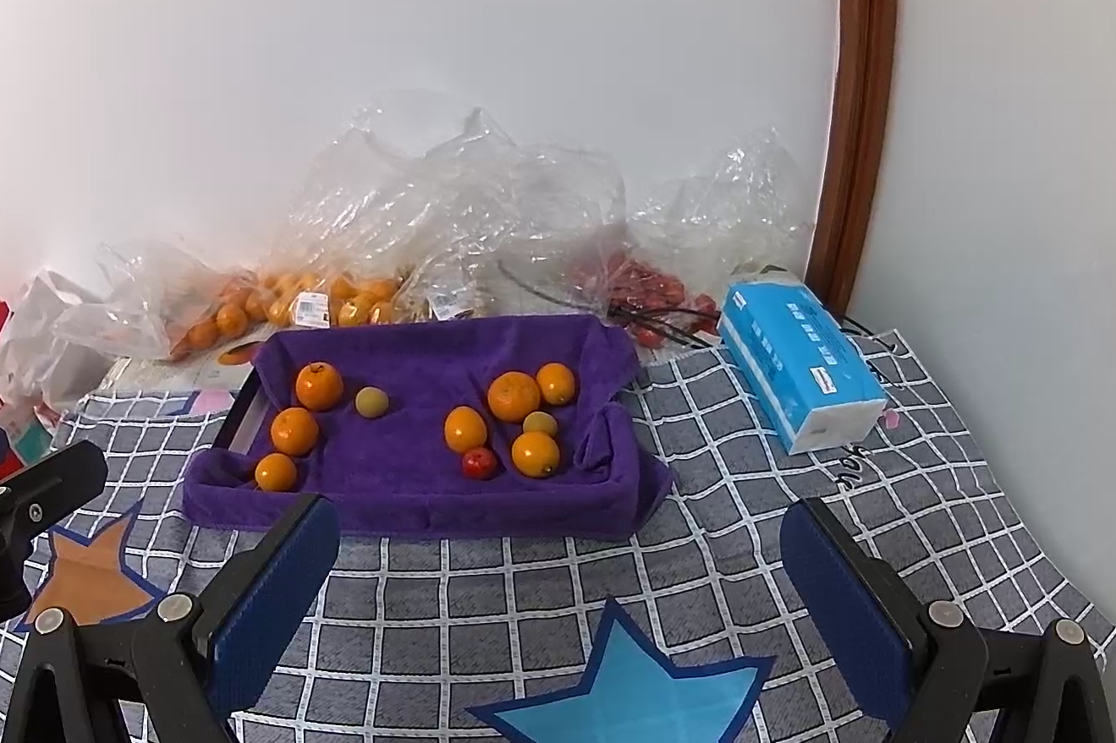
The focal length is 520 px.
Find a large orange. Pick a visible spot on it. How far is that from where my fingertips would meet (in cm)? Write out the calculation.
Where the fingertips would meet: pixel (565, 494), depth: about 12.9 cm
Large orange: pixel (515, 394), depth: about 40.6 cm
Ahead = object depth - fingertip depth = 40.6 - 12.9 = 27.7 cm
Right of the fingertips: about -3.7 cm
Down from the fingertips: about -0.2 cm
Total distance = sqrt(ahead^2 + right^2 + down^2) = sqrt(27.7^2 + (-3.7)^2 + (-0.2)^2) = 27.9 cm
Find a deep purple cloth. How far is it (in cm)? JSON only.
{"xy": [388, 474], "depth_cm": 37.5}
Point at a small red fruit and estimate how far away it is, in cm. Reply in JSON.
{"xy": [477, 462], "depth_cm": 36.6}
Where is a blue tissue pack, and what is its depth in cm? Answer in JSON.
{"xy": [806, 374], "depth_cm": 36.4}
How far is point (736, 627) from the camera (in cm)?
26.8
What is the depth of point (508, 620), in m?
0.29
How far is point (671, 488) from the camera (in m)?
0.36
